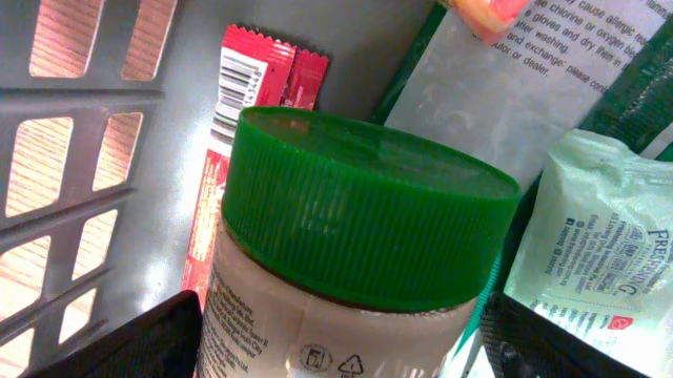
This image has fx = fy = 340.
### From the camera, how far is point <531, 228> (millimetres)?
97 mm

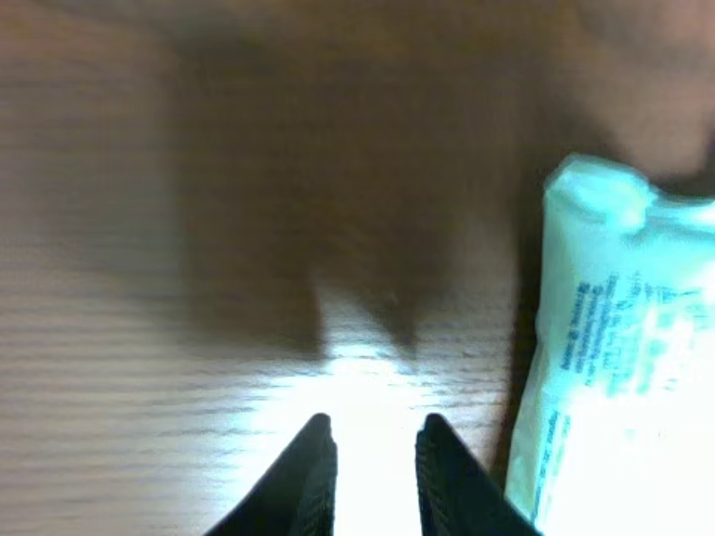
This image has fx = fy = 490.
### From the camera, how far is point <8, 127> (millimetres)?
100 mm

